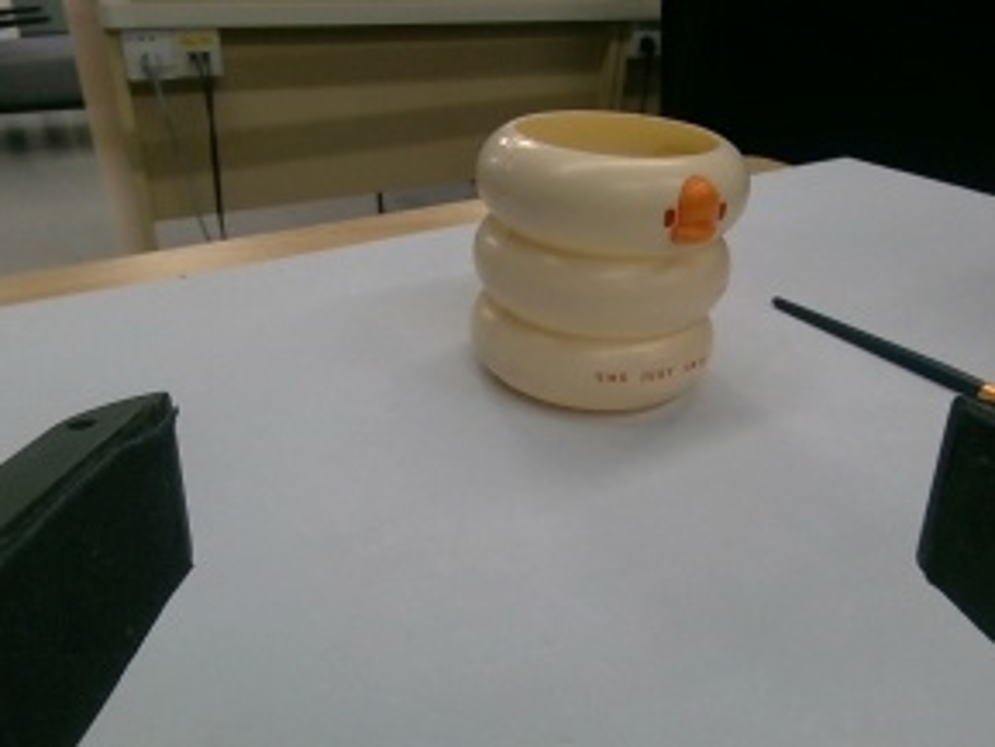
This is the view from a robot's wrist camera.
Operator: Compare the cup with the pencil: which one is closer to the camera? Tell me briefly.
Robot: The cup, I think.
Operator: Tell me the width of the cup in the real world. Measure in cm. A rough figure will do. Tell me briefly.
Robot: Best guess: 10 centimeters.
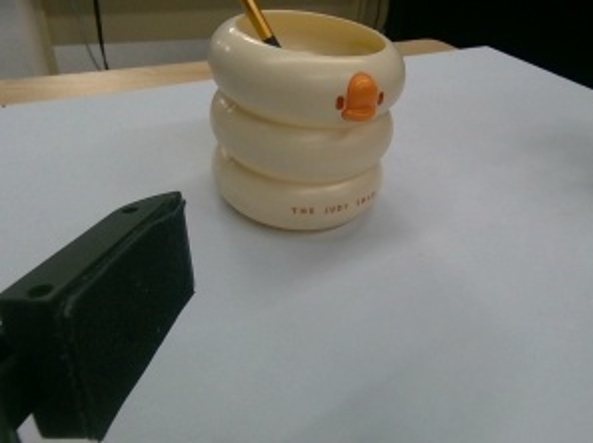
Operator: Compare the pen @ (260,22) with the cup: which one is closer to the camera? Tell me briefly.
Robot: The cup, I think.
